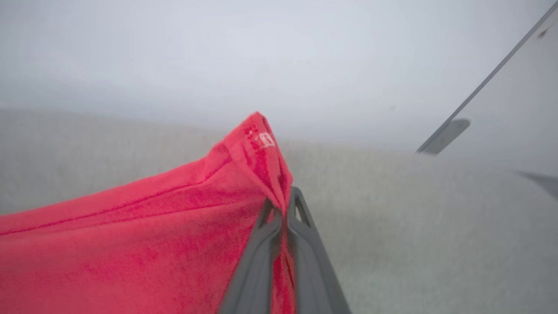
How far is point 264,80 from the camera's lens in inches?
13.84

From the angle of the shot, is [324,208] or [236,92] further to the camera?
[236,92]

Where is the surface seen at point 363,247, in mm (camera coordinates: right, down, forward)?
(89, 95, 221)

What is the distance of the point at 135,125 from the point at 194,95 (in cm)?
13.3

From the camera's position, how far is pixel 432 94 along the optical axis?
0.34 meters

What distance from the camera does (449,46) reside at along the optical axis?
0.27 metres

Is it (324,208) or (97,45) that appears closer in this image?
(324,208)

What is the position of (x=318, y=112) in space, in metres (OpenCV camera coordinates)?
(0.074, -0.079, 0.397)

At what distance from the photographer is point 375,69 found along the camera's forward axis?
0.32 metres

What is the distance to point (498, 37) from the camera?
25.7cm

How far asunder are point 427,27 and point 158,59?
381 millimetres

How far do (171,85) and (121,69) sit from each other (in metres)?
0.08

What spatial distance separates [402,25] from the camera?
26.1 centimetres

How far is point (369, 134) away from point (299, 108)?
0.503 feet

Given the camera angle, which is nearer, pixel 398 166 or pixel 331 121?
pixel 398 166

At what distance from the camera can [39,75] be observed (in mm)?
385

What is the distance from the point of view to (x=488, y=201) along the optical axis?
263 mm
